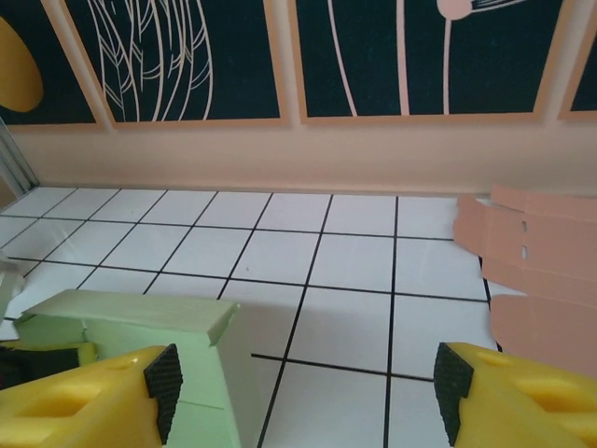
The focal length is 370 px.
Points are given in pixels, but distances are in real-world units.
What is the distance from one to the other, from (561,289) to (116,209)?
64.7cm

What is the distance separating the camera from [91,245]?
55.5cm

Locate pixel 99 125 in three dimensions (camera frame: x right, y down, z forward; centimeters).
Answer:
(-36.0, -18.5, 66.3)

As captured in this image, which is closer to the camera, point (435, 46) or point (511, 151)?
point (435, 46)

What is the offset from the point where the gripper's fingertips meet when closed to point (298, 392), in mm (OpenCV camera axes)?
(-2, 115, 240)

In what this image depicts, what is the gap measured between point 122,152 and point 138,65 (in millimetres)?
176

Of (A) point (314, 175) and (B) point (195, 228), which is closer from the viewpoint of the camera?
(B) point (195, 228)

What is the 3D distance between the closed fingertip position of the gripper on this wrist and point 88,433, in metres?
0.05

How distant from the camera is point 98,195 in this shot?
679 mm

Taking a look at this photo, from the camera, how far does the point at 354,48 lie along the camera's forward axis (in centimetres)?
48.9

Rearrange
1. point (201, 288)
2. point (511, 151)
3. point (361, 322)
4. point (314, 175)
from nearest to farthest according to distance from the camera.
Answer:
point (361, 322), point (201, 288), point (511, 151), point (314, 175)

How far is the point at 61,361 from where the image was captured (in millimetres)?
251

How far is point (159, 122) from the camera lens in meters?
0.63

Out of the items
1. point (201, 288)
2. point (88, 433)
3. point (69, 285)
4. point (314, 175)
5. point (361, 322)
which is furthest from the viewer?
point (314, 175)

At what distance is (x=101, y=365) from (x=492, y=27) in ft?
1.74

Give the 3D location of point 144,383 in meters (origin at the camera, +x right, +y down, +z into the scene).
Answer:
(-0.032, 0.032, 0.075)

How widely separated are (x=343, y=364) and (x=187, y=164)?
467 mm

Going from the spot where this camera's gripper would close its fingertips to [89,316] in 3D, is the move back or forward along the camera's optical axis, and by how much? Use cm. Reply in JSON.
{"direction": "forward", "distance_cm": 14.1}

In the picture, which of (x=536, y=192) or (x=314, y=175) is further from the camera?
(x=314, y=175)

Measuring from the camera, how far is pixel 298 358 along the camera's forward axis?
0.36 meters

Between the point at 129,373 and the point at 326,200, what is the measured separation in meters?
0.51

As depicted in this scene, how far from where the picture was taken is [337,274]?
17.53 inches

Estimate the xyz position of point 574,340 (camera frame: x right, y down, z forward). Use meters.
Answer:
(0.254, 0.103, 0.336)

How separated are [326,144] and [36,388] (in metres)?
0.55

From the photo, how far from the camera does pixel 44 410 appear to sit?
0.219 ft

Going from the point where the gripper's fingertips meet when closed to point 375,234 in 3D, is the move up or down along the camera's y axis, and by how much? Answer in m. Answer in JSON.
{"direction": "up", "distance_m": 0.025}

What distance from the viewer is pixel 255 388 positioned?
28.0 cm
